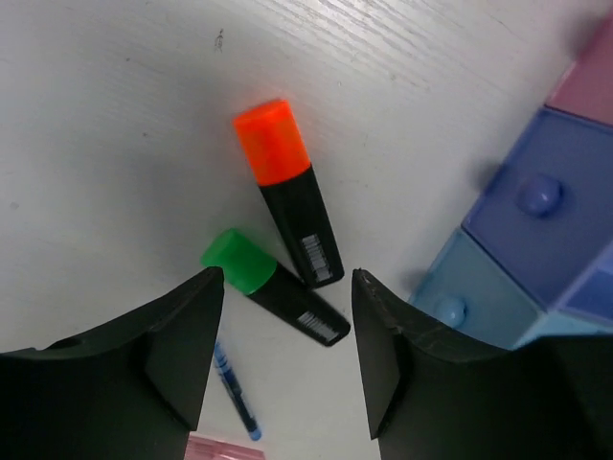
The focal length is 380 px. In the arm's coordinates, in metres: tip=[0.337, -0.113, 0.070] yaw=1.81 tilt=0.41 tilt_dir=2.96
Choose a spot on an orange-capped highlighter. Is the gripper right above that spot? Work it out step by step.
Orange-capped highlighter: at (269, 134)
Spot straight below the gripper: (273, 222)
Gap right in the picture ≈ 0.000 m
Gap up in the picture ≈ 0.045 m
Picture right, in the arm's axes = (cos(yaw), sin(yaw)) = (cos(1.81), sin(1.81)) = (-0.237, 0.972)
Picture up, in the arm's axes = (-sin(yaw), cos(yaw)) = (-0.972, -0.237)
Move = gap right × picture right + gap up × picture up = 0.000 × (-0.237, 0.972) + 0.045 × (-0.972, -0.237) = (-0.044, -0.011) m
New position = tip + move = (0.337, -0.113) + (-0.044, -0.011) = (0.293, -0.124) m
Distance to move = √((-0.044)² + (-0.011)²) = 0.045 m
Lined up (within 0.02 m)? 0.045 ≥ 0.02, so no
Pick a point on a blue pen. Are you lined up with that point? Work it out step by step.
Blue pen: at (222, 366)
Spot straight below the gripper: (273, 222)
Gap right in the picture ≈ -0.036 m
Gap up in the picture ≈ -0.110 m
Picture right, in the arm's axes = (cos(yaw), sin(yaw)) = (cos(1.81), sin(1.81)) = (-0.237, 0.972)
Picture up, in the arm's axes = (-sin(yaw), cos(yaw)) = (-0.972, -0.237)
Move = gap right × picture right + gap up × picture up = -0.036 × (-0.237, 0.972) + (-0.110) × (-0.972, -0.237) = (0.115, -0.009) m
New position = tip + move = (0.337, -0.113) + (0.115, -0.009) = (0.452, -0.122) m
Distance to move = √(0.115² + (-0.009)²) = 0.115 m
Lined up (within 0.02 m)? 0.115 ≥ 0.02, so no
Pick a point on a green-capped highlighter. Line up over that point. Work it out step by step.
Green-capped highlighter: at (250, 268)
Spot straight below the gripper: (273, 222)
Gap right in the picture ≈ -0.012 m
Gap up in the picture ≈ -0.026 m
Picture right, in the arm's axes = (cos(yaw), sin(yaw)) = (cos(1.81), sin(1.81)) = (-0.237, 0.972)
Picture up, in the arm's axes = (-sin(yaw), cos(yaw)) = (-0.972, -0.237)
Move = gap right × picture right + gap up × picture up = -0.012 × (-0.237, 0.972) + (-0.026) × (-0.972, -0.237) = (0.028, -0.006) m
New position = tip + move = (0.337, -0.113) + (0.028, -0.006) = (0.365, -0.119) m
Distance to move = √(0.028² + (-0.006)²) = 0.029 m
Lined up already (within 0.02 m)? 0.029 ≥ 0.02, so no
